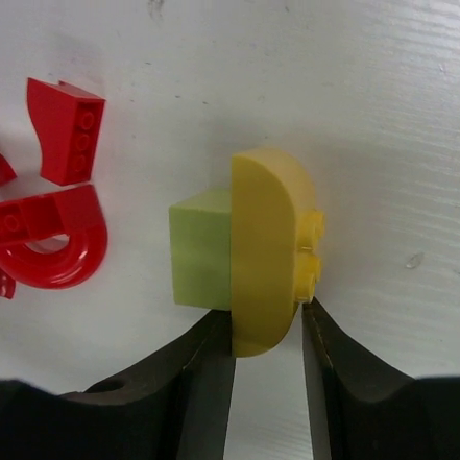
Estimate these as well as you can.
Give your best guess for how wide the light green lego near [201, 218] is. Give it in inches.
0.7 in
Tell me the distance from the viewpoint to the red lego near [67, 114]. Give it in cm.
13.6 cm
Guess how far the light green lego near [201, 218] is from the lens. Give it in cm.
11.8 cm
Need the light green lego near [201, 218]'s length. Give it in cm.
3.5 cm
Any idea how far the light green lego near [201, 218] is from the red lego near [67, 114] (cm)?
6.3 cm
